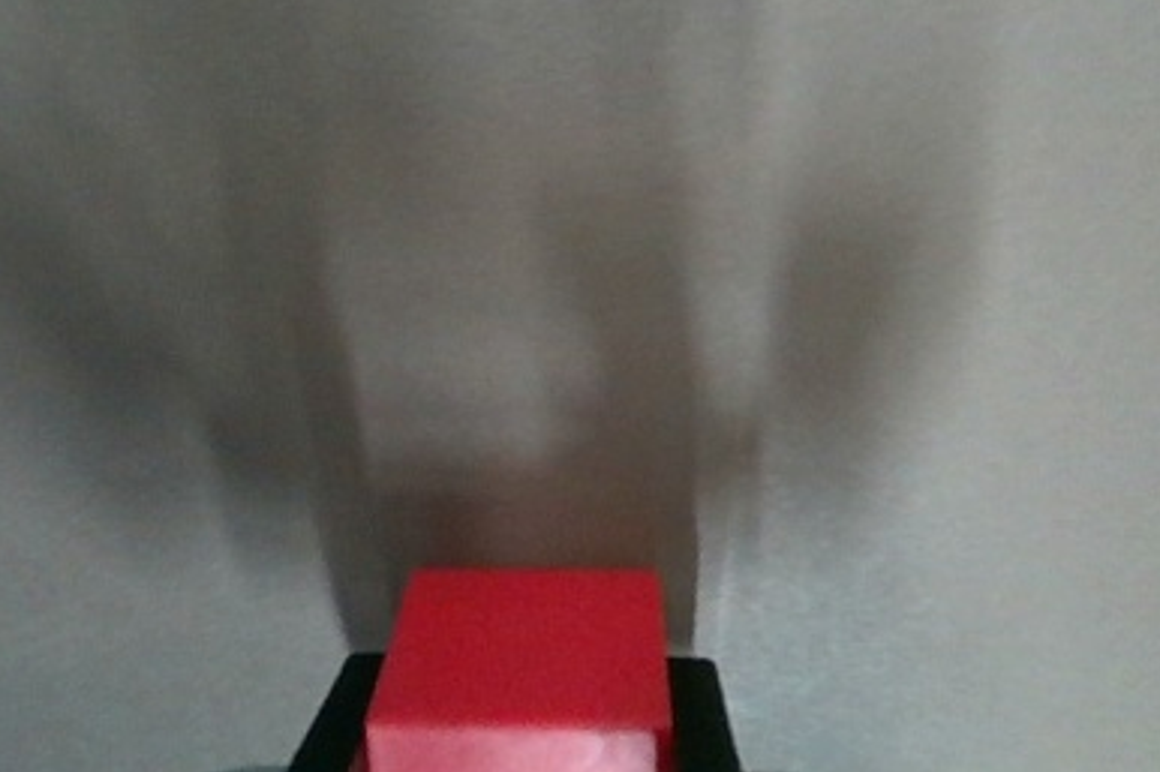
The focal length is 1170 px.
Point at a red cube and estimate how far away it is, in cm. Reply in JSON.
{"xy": [521, 758], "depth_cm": 13.4}
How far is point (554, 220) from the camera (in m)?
0.145
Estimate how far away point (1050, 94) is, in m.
0.139
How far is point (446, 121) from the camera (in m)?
0.141
